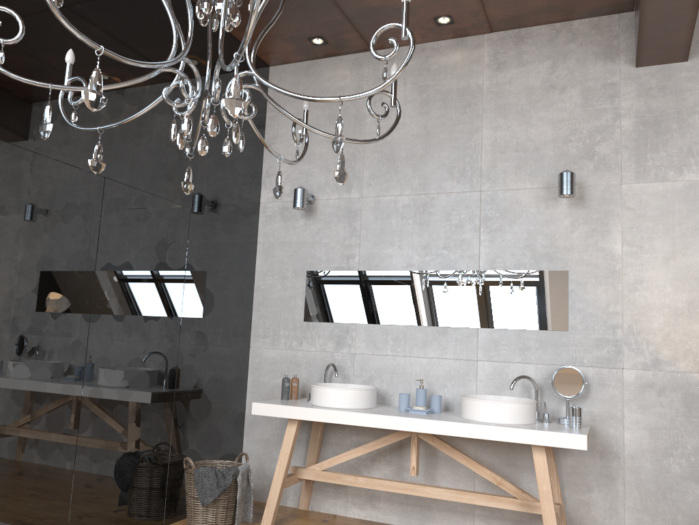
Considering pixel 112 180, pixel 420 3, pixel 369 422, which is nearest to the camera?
pixel 112 180

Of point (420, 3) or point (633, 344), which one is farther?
point (420, 3)

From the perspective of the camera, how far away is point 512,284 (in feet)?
12.9

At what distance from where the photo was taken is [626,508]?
11.5 ft

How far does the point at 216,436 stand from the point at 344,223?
1.76 meters

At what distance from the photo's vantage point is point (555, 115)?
3969 mm

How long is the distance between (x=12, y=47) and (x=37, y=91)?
0.70 feet

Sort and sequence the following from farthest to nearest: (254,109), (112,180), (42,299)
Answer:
(112,180)
(42,299)
(254,109)

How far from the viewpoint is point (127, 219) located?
3.45m

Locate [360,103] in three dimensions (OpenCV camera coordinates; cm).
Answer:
(8, -119, 454)

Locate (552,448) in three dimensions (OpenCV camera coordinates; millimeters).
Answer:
(1213, 1111, 3616)

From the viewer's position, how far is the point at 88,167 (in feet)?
10.5

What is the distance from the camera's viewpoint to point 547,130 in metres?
3.98

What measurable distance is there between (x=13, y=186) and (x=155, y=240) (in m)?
0.98

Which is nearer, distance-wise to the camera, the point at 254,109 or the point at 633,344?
the point at 254,109

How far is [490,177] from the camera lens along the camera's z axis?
4079 millimetres

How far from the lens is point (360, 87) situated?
456 cm

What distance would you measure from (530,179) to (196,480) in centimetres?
282

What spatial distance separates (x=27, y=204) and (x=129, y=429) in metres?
1.39

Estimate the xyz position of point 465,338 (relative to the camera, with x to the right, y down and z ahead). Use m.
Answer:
(0.76, 0.50, 3.99)

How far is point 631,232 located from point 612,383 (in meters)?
0.92

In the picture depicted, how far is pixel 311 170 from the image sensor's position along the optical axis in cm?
463
